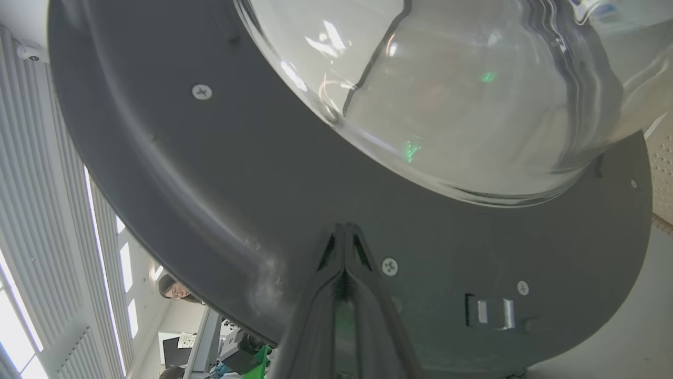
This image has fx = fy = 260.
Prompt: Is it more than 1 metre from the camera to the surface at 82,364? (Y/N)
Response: Y.

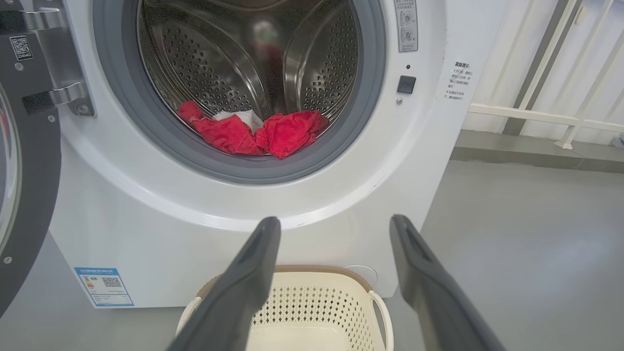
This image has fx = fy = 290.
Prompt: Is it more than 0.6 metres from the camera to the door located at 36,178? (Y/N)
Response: N.

